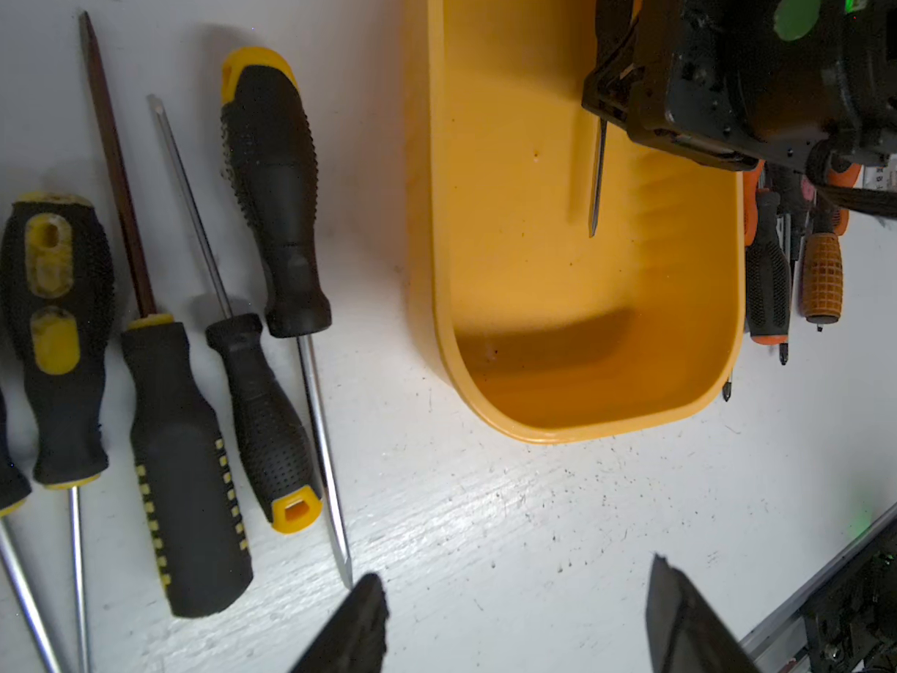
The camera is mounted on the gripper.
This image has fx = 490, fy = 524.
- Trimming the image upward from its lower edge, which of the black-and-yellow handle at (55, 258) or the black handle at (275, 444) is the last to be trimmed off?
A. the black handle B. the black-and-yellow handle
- B
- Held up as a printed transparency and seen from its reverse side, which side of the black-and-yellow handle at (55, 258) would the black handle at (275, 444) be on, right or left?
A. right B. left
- B
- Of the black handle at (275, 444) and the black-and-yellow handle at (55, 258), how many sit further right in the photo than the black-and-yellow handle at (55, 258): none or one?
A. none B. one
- B
